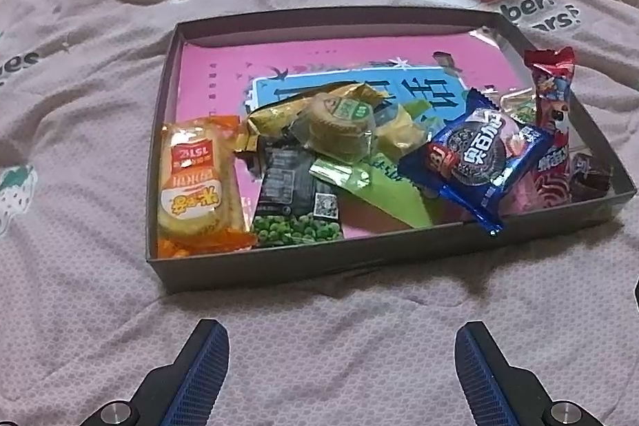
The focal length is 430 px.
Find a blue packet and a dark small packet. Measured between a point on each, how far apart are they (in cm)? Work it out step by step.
Blue packet: at (475, 160), depth ≈ 20.9 cm
Dark small packet: at (298, 207), depth ≈ 22.3 cm
Offset across the image ≈ 9.4 cm
Depth offset = 22.3 - 20.9 = 1.4 cm
Total distance = √(offset across the image² + depth offset²) = √(9.4² + 1.4²) = 9.5 cm
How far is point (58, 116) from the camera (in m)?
0.264
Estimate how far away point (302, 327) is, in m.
0.206
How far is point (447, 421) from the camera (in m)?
0.183
